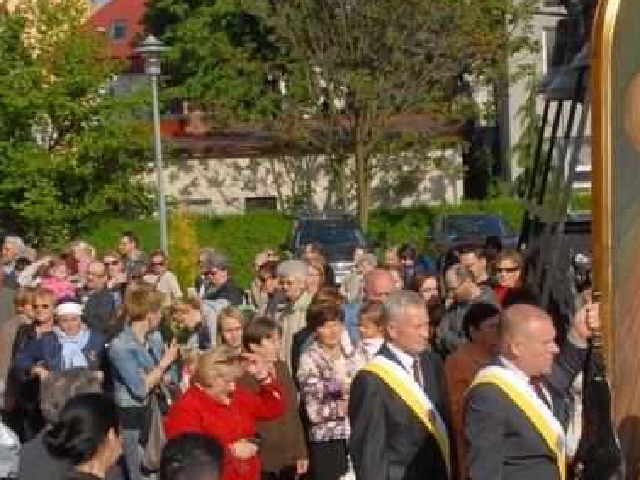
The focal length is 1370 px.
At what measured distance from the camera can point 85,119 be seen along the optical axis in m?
33.0

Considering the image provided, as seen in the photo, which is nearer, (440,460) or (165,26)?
(440,460)

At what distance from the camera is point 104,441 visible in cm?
511

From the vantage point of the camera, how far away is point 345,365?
831 cm

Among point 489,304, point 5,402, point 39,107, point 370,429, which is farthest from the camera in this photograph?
point 39,107

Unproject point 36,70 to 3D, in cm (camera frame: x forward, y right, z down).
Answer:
(3192, -637, -382)

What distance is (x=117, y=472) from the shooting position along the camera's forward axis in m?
6.04

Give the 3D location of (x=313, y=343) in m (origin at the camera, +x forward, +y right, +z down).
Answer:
(8.38, -0.04, 0.63)

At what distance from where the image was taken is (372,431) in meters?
6.32

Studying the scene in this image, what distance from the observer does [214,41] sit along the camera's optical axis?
39.4 m

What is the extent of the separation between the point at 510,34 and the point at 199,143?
10.5m

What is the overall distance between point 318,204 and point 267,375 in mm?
33404

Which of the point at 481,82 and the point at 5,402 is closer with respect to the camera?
the point at 5,402

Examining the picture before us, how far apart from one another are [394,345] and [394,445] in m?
0.49

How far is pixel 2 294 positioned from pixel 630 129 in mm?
7178

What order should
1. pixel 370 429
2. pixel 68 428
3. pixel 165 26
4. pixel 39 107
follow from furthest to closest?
pixel 165 26 > pixel 39 107 > pixel 370 429 > pixel 68 428

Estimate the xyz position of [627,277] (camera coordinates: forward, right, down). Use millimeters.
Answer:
(6656, 1508, 181)

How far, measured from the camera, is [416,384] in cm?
644

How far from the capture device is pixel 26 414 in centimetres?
1010

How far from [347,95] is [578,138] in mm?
30533

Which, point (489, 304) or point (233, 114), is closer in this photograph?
point (489, 304)

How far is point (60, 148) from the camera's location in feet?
109

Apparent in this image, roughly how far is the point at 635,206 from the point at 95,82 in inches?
1059
